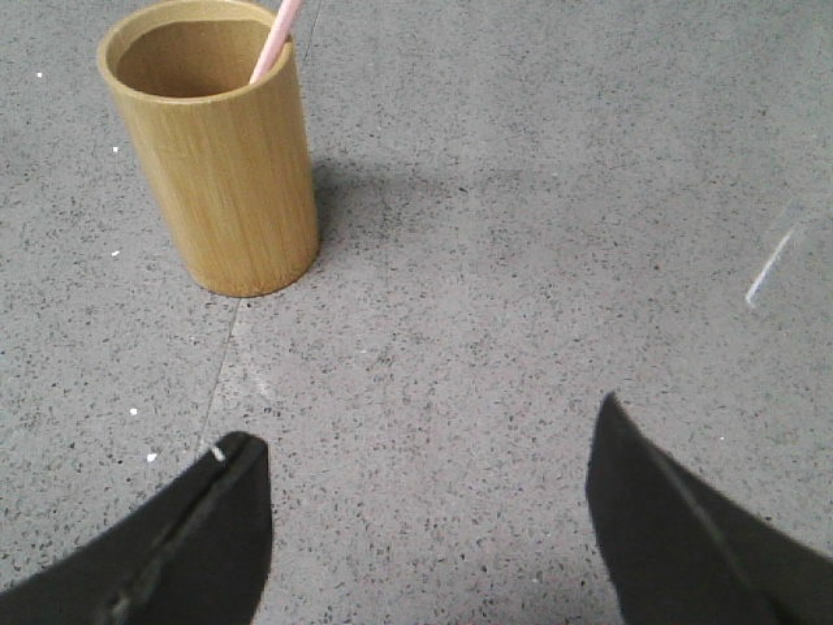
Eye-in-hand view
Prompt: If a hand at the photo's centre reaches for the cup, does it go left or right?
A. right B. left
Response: B

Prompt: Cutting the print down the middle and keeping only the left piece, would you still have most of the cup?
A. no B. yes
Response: B

